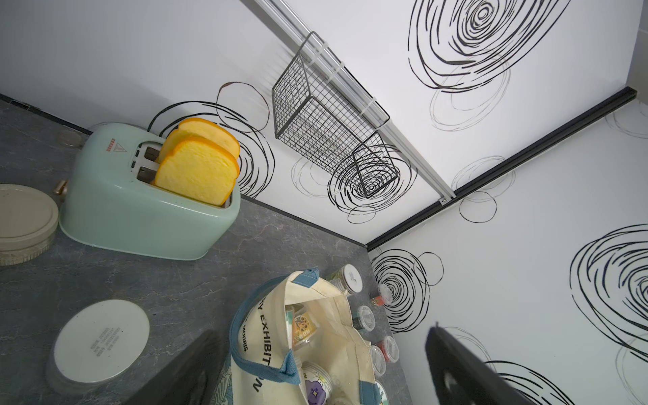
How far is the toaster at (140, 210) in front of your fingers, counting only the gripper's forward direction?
Roughly 8.9 inches.
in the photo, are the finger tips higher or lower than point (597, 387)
Higher.
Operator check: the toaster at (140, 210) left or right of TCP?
Left.
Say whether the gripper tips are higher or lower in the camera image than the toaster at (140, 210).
Lower.
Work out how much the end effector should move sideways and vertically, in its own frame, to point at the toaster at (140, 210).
Left 10.3 inches / down 2.6 inches.
